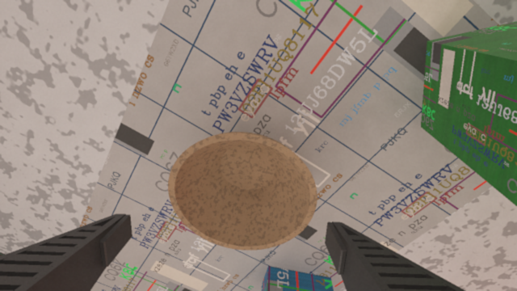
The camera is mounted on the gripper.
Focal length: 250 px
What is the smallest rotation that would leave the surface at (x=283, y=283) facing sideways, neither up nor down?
0°
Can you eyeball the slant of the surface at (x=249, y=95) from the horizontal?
0°
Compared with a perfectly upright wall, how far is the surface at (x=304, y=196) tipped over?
24°
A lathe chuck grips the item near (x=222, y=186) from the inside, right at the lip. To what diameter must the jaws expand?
3 in
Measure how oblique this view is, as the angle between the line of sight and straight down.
29°
